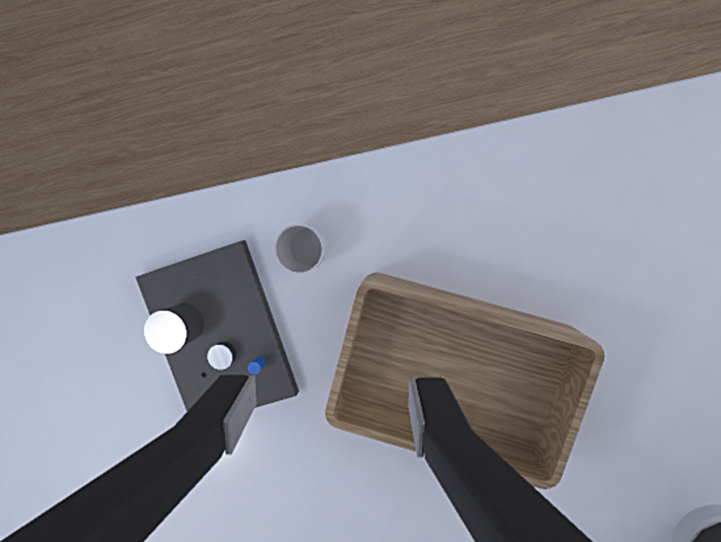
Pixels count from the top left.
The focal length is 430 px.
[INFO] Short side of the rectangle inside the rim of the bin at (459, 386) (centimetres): 14.0
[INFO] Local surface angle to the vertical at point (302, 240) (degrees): 89
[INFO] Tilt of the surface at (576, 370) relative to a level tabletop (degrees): 90
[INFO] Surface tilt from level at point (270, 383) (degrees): 0
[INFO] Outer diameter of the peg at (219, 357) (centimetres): 2.8
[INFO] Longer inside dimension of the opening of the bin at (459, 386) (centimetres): 22.5
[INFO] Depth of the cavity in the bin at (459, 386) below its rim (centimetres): 5.3
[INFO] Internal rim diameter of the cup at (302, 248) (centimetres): 4.7
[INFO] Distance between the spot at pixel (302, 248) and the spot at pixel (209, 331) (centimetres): 14.2
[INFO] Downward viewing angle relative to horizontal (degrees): 81
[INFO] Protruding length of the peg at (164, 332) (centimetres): 4.2
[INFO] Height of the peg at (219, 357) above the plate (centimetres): 1.3
